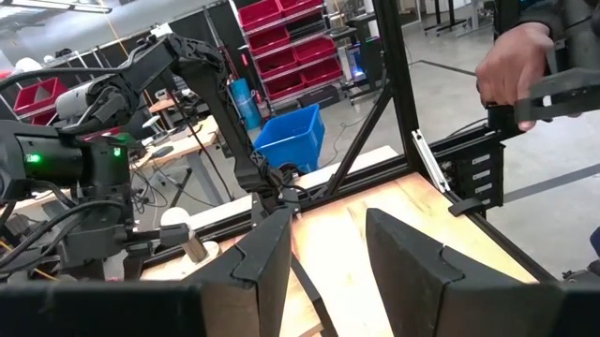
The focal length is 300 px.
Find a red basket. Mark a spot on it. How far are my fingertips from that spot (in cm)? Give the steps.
Where the fingertips would meet: pixel (330, 224), depth: about 11.0 cm
Red basket: pixel (317, 48), depth: about 403.2 cm
Forward = object depth - fingertip depth = 403.2 - 11.0 = 392.2 cm
Right of the fingertips: about 18.7 cm
Down from the fingertips: about -166.1 cm
Straight-line distance = sqrt(forward^2 + right^2 + down^2) = sqrt(392.2^2 + 18.7^2 + (-166.1)^2) = 426.3 cm
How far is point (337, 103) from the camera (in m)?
4.148
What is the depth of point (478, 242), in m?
0.505
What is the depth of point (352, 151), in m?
0.710
